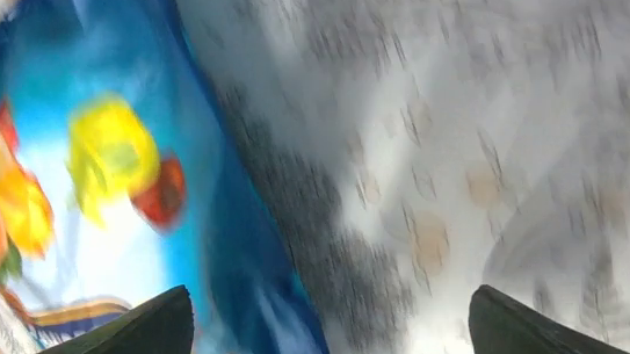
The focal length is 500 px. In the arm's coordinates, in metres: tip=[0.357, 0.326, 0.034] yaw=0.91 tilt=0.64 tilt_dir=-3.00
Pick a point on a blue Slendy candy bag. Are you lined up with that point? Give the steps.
Blue Slendy candy bag: at (80, 171)
Spot straight below the gripper: (370, 256)
Offset right in the image ≈ -0.090 m
Offset up in the image ≈ 0.028 m
Image right, in the arm's axes = (cos(yaw), sin(yaw)) = (cos(0.91), sin(0.91)) = (0.614, 0.790)
Image up, in the arm's axes = (-sin(yaw), cos(yaw)) = (-0.790, 0.614)
Move = offset right × image right + offset up × image up = -0.090 × (0.614, 0.790) + 0.028 × (-0.790, 0.614) = (-0.077, -0.054) m
Target = tip + move = (0.357, 0.326) + (-0.077, -0.054) = (0.280, 0.272) m
Distance to move = √((-0.077)² + (-0.054)²) = 0.094 m
Lined up (within 0.02 m)? 0.094 ≥ 0.02, so no
